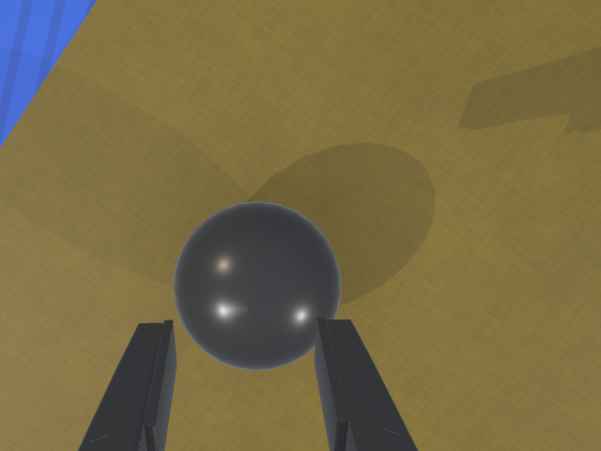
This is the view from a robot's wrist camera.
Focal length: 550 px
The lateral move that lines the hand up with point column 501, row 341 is 101 mm right.
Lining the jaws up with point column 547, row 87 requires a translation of 112 mm right and 28 mm up.
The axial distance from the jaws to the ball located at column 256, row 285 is 40 mm.
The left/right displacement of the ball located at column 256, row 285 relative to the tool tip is 4 mm right.
